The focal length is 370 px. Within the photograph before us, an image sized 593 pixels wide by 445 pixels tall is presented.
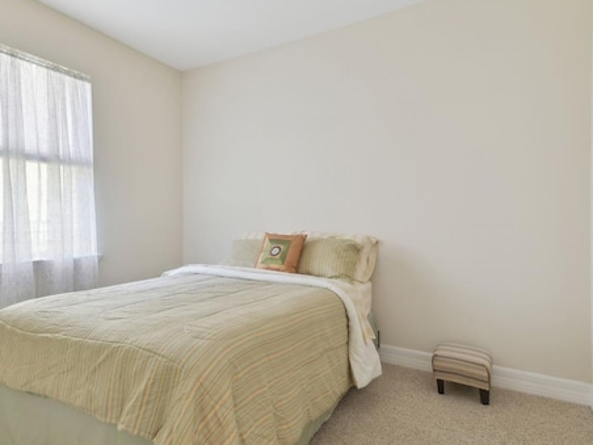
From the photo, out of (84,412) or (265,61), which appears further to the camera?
(265,61)

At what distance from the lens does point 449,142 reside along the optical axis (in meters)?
2.65

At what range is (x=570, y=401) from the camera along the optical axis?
2275 millimetres

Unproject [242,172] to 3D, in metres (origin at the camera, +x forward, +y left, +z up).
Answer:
(3.57, 0.53, 0.48)

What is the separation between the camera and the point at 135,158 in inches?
136

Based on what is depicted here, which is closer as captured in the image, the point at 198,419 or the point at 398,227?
the point at 198,419

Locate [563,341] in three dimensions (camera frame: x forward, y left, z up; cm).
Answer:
(233, -164, -74)

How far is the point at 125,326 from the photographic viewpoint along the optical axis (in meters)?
1.43

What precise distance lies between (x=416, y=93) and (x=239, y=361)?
91.6 inches

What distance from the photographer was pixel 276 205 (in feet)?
11.1

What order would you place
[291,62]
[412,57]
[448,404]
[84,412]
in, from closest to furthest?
[84,412] → [448,404] → [412,57] → [291,62]

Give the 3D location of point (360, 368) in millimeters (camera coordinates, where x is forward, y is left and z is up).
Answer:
(2080, -354, -819)

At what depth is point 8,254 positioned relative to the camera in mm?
2396

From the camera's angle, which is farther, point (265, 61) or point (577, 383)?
point (265, 61)

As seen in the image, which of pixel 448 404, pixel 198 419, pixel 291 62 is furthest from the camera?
pixel 291 62

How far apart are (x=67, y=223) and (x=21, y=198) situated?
1.20 ft

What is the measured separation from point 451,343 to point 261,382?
176 centimetres

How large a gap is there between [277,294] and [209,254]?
6.32 feet

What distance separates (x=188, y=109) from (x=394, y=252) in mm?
2615

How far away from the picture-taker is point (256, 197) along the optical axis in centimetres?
348

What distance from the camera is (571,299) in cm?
231

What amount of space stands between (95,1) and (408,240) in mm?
2902

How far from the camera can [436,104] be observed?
2.70m
